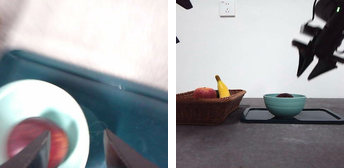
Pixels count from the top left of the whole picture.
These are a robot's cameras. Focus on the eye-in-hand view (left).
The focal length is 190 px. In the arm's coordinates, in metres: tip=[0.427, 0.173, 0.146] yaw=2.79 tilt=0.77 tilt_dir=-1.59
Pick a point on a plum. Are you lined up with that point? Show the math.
Plum: at (28, 130)
Spot straight below the gripper: (104, 147)
Gap right in the picture ≈ -0.065 m
Gap up in the picture ≈ 0.012 m
Picture right, in the arm's axes = (cos(yaw), sin(yaw)) = (cos(2.79), sin(2.79)) = (-0.939, 0.344)
Picture up, in the arm's axes = (-sin(yaw), cos(yaw)) = (-0.344, -0.939)
Move = gap right * picture right + gap up * picture up = -0.065 * (-0.939, 0.344) + 0.012 * (-0.344, -0.939) = (0.057, -0.034) m
Target = tip + move = (0.427, 0.173) + (0.057, -0.034) = (0.484, 0.139) m
Length of the move = sqrt(0.057^2 + (-0.034)^2) = 0.066 m
Lined up (within 0.02 m)? 0.066 >= 0.02, so no
